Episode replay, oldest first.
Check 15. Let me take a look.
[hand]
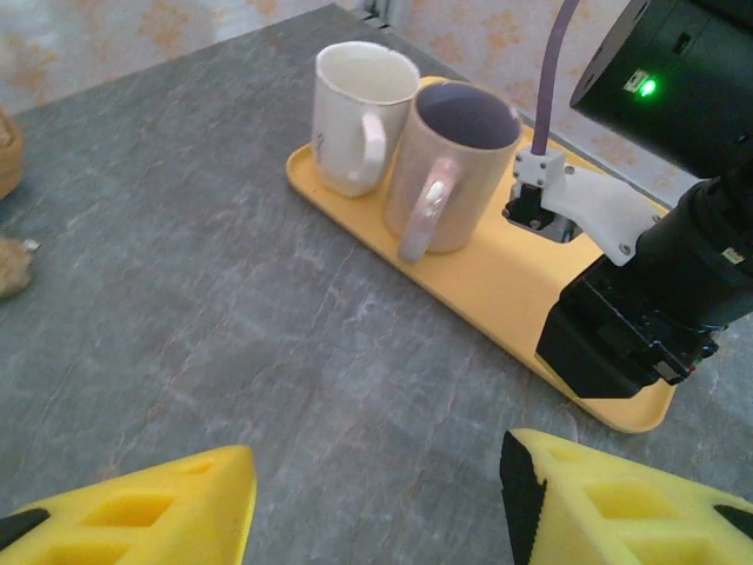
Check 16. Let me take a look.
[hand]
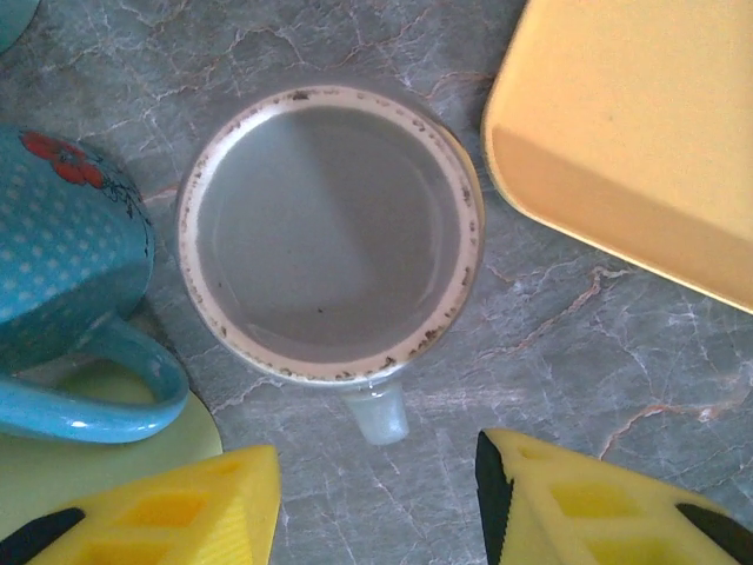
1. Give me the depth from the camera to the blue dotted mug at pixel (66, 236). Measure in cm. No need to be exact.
13
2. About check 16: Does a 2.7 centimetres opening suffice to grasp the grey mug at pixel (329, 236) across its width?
Nope.
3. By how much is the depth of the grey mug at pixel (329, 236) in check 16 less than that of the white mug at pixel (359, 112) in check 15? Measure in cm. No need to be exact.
26
